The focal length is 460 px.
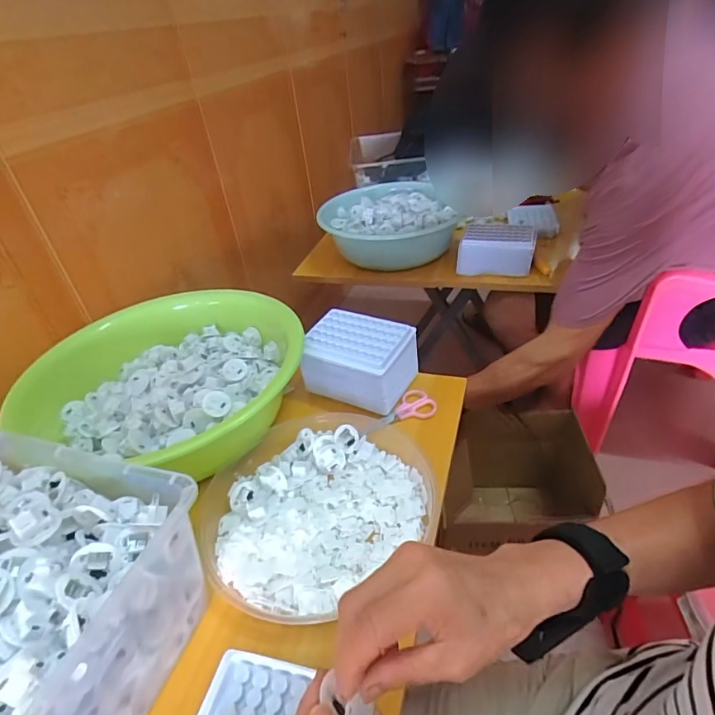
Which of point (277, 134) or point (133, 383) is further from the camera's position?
point (277, 134)

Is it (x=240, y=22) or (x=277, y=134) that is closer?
(x=240, y=22)

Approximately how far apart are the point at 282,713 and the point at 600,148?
52.42 inches

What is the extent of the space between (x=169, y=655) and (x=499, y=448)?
782mm

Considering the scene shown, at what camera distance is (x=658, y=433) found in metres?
1.27

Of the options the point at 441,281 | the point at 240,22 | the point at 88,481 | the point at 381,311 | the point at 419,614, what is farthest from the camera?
the point at 381,311

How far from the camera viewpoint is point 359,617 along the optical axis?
237 millimetres

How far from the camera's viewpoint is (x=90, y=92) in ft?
1.85

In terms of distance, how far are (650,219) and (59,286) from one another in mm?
877

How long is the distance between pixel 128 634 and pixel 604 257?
71.6 centimetres

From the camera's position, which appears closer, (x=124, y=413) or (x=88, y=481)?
(x=88, y=481)

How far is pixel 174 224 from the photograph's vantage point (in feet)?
3.30

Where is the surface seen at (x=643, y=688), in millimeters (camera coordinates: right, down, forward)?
(204, 236, 329)

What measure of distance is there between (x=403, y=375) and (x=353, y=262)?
36.4 cm

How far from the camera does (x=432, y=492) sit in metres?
0.47

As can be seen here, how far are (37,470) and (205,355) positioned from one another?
0.929 feet

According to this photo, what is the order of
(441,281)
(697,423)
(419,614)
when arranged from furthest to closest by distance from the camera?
(697,423) → (441,281) → (419,614)

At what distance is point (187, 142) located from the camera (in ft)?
2.71

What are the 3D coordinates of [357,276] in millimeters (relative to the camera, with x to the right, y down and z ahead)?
(-1, -159, 900)

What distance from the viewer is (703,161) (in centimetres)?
63.9

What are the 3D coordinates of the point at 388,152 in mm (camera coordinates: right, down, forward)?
(83, -549, 1233)

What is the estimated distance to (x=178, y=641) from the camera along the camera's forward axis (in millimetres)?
383

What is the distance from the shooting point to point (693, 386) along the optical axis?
1.23m
